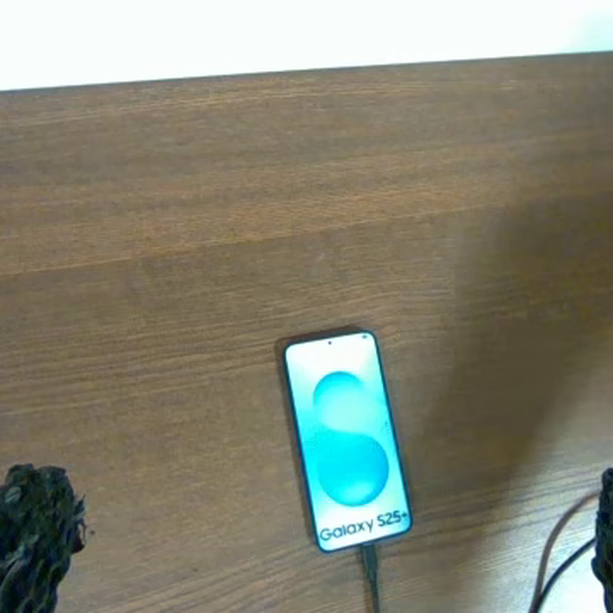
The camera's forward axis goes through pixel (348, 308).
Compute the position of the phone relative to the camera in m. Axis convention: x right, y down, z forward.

0.006, 0.129, 0.420

